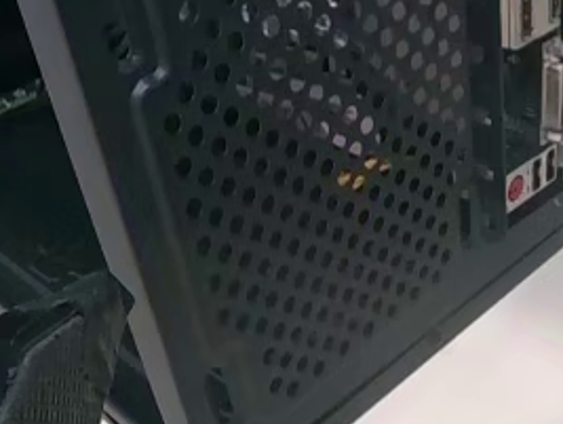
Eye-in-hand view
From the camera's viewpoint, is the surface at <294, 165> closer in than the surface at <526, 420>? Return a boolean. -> true
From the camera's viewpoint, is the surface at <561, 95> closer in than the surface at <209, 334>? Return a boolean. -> false
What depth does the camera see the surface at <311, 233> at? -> 21.8 centimeters
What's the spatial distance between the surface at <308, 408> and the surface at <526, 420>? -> 6.6 centimeters
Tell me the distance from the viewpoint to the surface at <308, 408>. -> 23.9 centimeters
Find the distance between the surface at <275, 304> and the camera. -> 21.8 centimeters
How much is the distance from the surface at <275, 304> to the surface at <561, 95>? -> 13.2 centimeters
